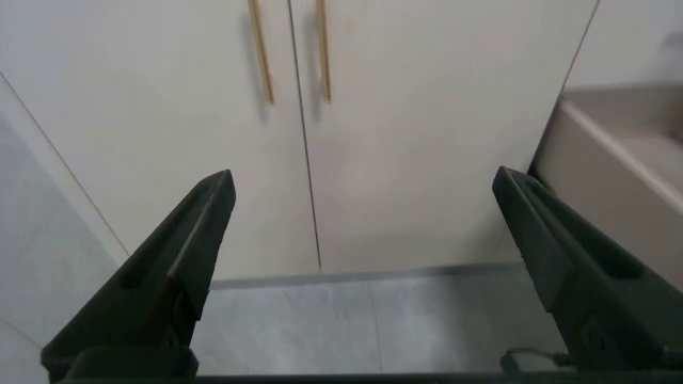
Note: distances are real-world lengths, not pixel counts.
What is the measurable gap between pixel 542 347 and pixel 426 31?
2.383 feet

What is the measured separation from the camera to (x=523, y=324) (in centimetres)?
80.4

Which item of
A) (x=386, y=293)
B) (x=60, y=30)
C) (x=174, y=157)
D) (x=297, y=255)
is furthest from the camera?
(x=386, y=293)

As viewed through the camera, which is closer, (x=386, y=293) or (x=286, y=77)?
(x=286, y=77)

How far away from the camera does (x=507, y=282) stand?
877mm

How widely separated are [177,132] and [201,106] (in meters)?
0.062

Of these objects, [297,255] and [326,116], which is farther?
[297,255]

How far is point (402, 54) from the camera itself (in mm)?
465

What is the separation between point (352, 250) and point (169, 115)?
0.433 metres

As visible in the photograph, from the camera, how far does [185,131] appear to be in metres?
0.513

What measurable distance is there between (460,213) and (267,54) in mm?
469

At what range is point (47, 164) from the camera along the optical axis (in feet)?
1.744

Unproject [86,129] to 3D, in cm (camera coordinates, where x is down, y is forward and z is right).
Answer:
(-9.9, 49.8, -37.3)

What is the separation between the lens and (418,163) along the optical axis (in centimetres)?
59.5

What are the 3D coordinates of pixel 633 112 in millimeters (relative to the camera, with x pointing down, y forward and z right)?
(-156, 623, 540)

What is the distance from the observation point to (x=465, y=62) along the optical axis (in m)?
0.480

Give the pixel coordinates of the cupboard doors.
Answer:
(427, 128)

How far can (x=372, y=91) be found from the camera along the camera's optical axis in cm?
49.7
